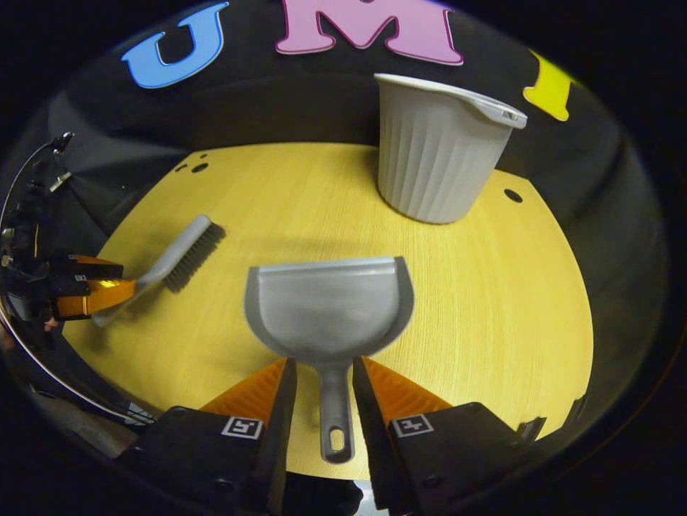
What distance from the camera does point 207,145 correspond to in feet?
1.726

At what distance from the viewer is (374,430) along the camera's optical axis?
7.7 cm

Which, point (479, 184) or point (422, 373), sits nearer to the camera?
point (422, 373)

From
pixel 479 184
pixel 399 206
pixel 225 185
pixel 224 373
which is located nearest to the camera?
pixel 224 373

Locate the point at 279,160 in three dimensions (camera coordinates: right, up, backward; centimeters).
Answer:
(-14.3, 25.9, -47.7)

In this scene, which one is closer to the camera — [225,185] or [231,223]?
[231,223]

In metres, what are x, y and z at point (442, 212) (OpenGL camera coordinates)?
(0.148, 0.076, -0.313)

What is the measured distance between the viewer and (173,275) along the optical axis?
259mm

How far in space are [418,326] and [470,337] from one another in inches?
2.85

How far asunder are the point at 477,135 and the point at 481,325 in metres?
0.257

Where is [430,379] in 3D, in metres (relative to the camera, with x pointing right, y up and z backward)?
(0.099, -0.148, -0.205)

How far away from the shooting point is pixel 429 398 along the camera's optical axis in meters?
0.092

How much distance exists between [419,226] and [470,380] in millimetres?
259

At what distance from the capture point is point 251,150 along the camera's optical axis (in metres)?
0.526

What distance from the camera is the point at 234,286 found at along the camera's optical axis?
275mm

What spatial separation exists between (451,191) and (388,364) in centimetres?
25.7

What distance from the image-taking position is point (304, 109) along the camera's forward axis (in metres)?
0.424

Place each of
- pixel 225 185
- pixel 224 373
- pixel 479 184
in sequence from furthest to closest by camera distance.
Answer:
1. pixel 225 185
2. pixel 479 184
3. pixel 224 373

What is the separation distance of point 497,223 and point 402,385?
38.1cm

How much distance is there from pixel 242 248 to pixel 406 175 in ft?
0.872

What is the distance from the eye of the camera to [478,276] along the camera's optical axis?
0.937 feet

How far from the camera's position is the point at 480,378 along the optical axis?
19.9 centimetres

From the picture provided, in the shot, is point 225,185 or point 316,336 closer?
point 316,336
